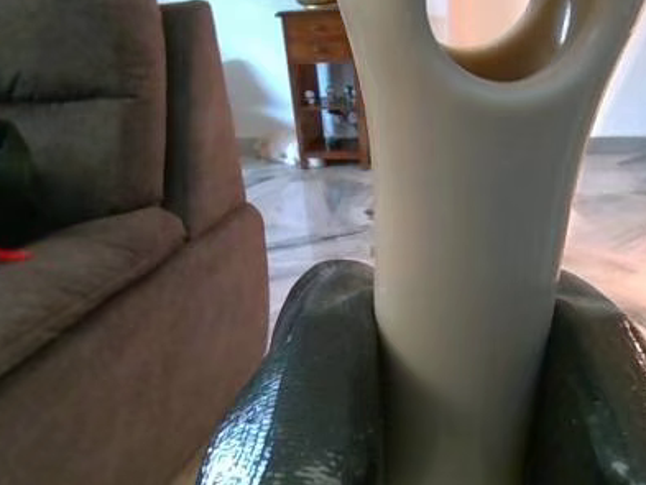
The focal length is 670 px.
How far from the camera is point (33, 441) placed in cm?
85.6

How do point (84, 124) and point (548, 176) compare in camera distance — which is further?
point (84, 124)

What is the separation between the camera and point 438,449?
0.255 ft

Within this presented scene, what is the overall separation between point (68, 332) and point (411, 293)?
0.886 m

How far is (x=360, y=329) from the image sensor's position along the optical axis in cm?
7.4

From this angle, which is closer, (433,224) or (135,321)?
(433,224)

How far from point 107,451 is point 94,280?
23.6cm

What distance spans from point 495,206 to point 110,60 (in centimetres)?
100.8

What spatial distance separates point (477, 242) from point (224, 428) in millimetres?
30

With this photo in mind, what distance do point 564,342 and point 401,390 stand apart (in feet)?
0.064

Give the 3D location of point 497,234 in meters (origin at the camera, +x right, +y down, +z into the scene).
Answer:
(0.017, -0.001, 0.065)

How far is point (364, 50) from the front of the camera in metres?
0.063

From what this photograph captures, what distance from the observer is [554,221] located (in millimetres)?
67

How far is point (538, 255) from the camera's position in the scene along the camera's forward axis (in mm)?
68

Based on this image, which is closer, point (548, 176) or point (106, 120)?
point (548, 176)

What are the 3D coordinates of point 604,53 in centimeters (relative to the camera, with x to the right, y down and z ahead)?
(2.6, -1.8, 6.1)

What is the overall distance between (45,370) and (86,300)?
0.322 ft

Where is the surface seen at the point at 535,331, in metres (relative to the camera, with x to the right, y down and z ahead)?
(0.023, 0.010, 0.072)

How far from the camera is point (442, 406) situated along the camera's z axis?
0.074m

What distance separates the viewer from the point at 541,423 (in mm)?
78

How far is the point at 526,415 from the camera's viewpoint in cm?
7.8
